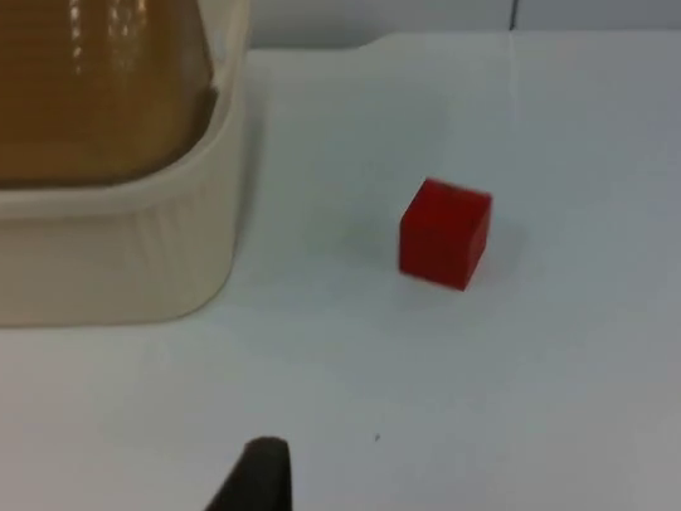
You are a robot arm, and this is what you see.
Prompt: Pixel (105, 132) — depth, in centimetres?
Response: roughly 41.5 cm

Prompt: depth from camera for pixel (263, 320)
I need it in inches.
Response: roughly 20.7 in

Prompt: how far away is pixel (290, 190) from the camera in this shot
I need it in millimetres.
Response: roughly 615 mm

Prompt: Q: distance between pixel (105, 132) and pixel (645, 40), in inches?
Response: roughly 21.0 in

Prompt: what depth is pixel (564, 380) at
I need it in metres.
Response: roughly 0.483 m

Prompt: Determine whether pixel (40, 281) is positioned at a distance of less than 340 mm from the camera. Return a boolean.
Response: false

